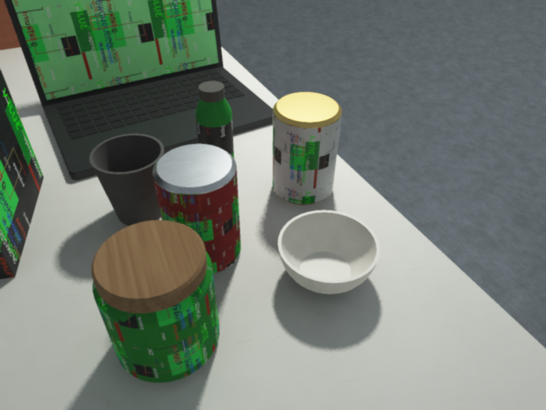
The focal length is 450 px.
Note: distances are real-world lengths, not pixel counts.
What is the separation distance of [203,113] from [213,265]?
7.71 inches

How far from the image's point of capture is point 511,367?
0.372 meters

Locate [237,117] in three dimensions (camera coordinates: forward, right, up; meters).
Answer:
(0.659, -0.052, 0.128)

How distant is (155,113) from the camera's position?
66.3cm

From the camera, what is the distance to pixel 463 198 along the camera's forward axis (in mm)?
2016

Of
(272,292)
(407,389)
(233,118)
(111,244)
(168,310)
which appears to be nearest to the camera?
(168,310)

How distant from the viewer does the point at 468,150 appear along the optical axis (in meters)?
2.312

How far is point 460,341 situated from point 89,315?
12.96 inches

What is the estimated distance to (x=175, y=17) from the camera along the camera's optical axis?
0.715 meters

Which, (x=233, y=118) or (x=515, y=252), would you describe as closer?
(x=233, y=118)

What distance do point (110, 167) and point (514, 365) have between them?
43.3cm

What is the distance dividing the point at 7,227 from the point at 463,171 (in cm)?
210.4

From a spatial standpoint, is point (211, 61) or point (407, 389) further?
point (211, 61)

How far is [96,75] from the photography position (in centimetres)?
69.6

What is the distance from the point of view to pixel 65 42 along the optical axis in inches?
25.75

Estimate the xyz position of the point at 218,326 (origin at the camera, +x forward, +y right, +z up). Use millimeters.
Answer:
(377, -46, -101)

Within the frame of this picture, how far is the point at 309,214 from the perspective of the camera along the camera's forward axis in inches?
17.88
